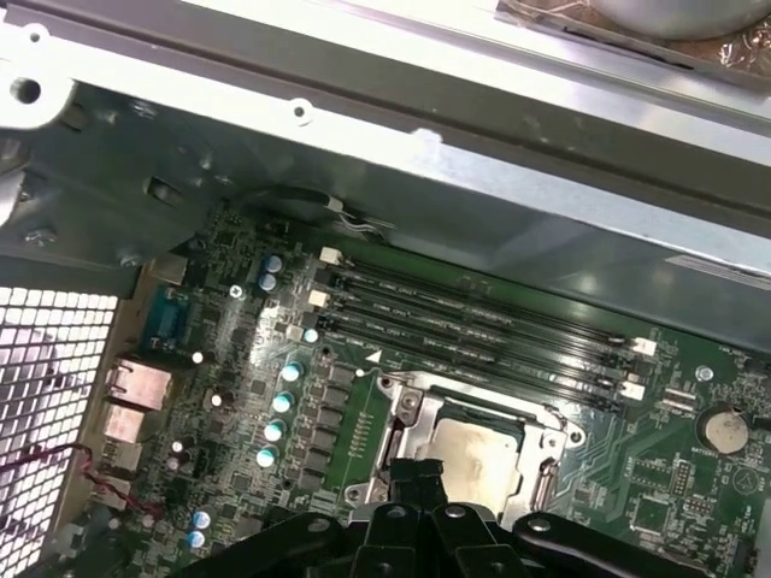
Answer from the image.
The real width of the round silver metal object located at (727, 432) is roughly 0.021 meters.
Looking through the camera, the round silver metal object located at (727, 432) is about 0.222 meters away.
